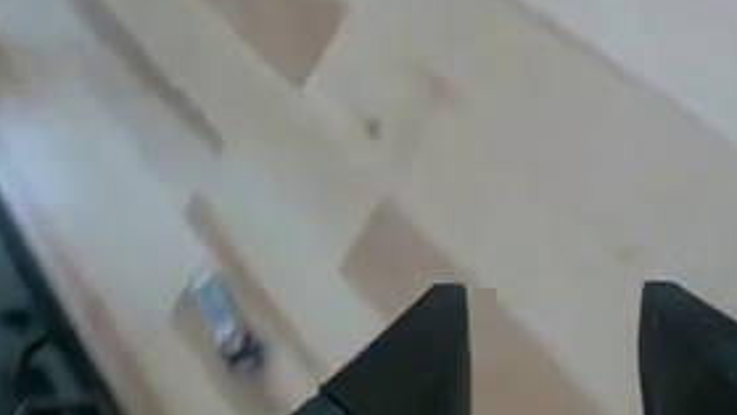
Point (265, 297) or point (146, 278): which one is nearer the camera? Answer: The nearer one is point (265, 297).
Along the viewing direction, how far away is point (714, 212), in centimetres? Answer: Close to 26.2 centimeters.
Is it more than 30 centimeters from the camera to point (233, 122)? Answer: Yes.
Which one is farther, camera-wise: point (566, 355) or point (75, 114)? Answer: point (75, 114)
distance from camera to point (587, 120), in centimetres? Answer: The camera is 29.7 centimeters from point (587, 120).
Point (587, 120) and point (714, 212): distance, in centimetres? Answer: That's roughly 5.8 centimeters.
